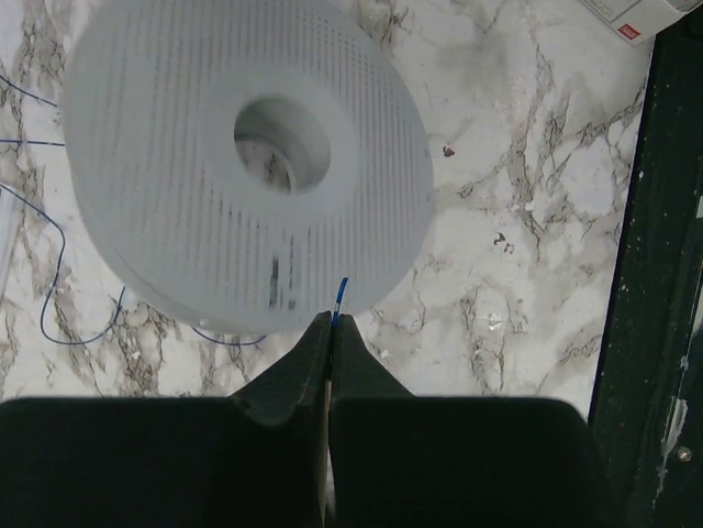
Prompt: Pixel x=576, y=182 — depth? Give it in meters.
Response: About 0.330 metres.

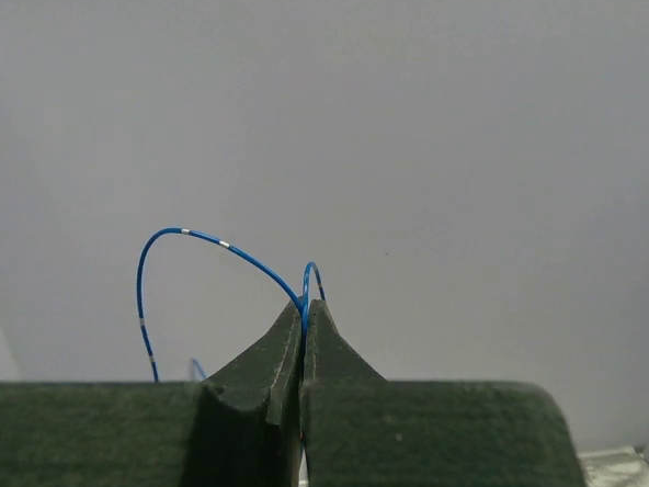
Prompt: Pixel x=417, y=77 — depth? Give it in meters.
Response: About 0.545 metres.

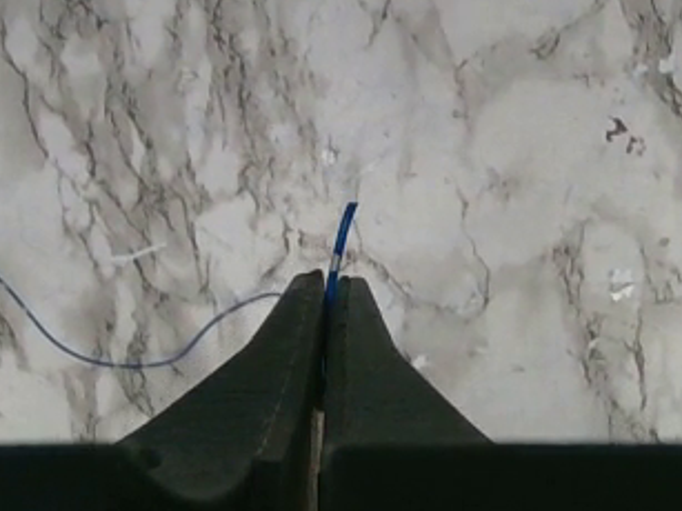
Prompt: Pixel x=29, y=123 — depth? Give it in meters.
Response: About 0.378 metres.

